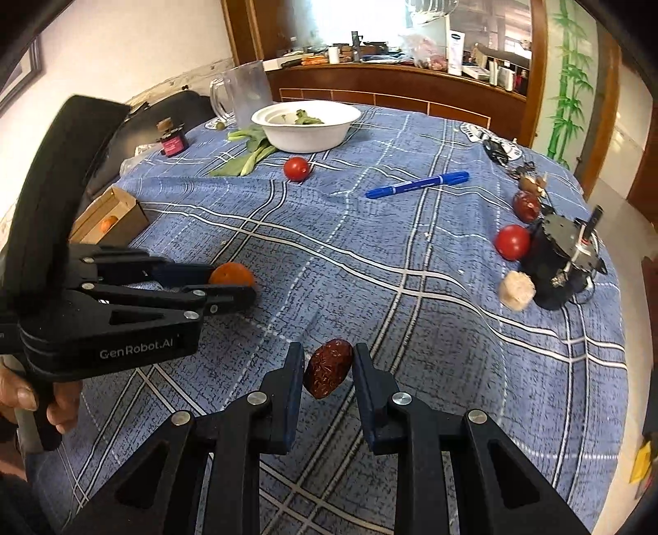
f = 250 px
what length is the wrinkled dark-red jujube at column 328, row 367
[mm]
That's around 31 millimeters.
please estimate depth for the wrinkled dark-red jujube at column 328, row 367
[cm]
Approximately 11.0 centimeters.
